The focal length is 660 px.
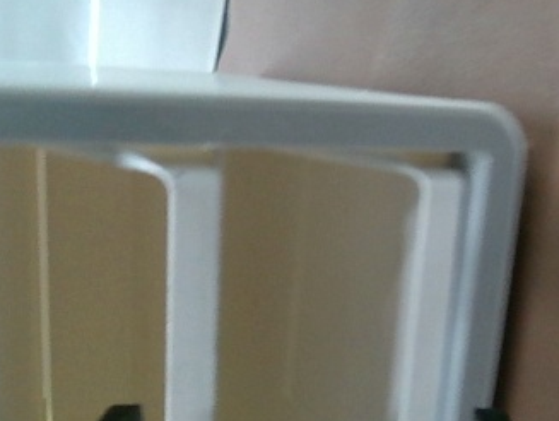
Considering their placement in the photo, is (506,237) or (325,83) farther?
(325,83)

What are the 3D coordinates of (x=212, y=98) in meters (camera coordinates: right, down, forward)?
(-0.015, -0.025, 0.152)

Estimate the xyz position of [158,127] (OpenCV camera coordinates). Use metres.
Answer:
(-0.026, -0.018, 0.150)

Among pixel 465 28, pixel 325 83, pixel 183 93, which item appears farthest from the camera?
pixel 325 83

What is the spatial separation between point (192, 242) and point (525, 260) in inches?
3.79

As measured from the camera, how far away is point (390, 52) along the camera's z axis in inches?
10.97

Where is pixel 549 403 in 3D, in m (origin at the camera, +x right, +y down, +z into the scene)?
(0.074, 0.053, 0.175)

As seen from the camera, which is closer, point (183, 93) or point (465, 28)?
point (183, 93)

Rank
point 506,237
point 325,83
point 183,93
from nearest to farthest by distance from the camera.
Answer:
point 183,93 < point 506,237 < point 325,83

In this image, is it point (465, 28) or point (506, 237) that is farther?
point (465, 28)

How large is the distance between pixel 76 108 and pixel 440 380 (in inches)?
4.83

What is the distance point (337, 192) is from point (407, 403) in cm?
8.1

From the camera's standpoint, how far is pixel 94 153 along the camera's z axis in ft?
0.50

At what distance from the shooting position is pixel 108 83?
0.15 metres

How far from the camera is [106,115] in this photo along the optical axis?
14.7 centimetres

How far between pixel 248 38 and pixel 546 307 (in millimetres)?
401

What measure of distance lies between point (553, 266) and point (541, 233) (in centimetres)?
1.0

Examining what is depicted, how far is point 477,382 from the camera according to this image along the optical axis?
188mm

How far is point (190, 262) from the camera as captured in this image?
0.526ft

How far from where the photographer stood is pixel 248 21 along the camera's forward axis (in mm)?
532

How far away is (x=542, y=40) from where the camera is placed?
0.596 feet

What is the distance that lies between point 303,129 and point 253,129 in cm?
1.2

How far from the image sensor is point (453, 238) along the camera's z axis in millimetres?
182
